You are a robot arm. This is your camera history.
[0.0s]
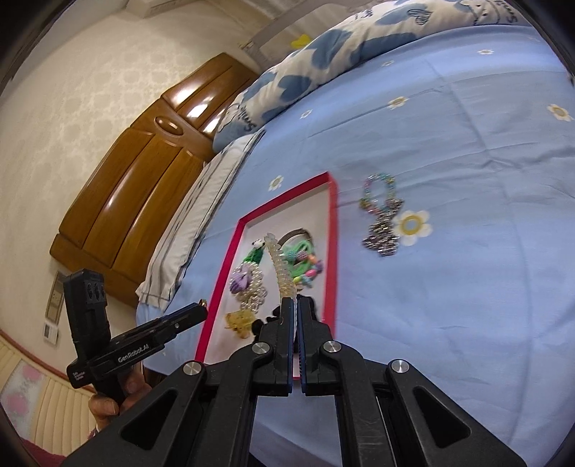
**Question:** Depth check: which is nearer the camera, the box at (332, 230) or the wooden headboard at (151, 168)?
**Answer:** box

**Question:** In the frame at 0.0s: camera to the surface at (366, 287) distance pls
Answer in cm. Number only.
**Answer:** 21.0

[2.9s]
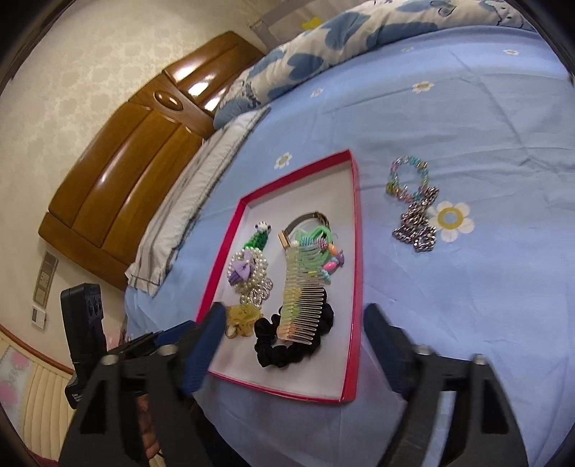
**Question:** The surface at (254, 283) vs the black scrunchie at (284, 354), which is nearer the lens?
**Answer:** black scrunchie at (284, 354)

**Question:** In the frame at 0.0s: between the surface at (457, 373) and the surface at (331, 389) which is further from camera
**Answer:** surface at (457, 373)

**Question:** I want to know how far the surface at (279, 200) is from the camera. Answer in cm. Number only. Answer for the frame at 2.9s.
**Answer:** 35.1

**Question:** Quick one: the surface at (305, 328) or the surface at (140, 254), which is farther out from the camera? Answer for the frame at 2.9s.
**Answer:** surface at (140, 254)

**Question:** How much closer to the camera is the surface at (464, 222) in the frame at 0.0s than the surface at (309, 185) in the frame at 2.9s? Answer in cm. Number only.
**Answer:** 15.7

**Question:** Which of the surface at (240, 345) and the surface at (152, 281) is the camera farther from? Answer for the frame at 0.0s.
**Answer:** surface at (152, 281)

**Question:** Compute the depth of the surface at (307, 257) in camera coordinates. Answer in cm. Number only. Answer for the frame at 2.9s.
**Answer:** 20.9

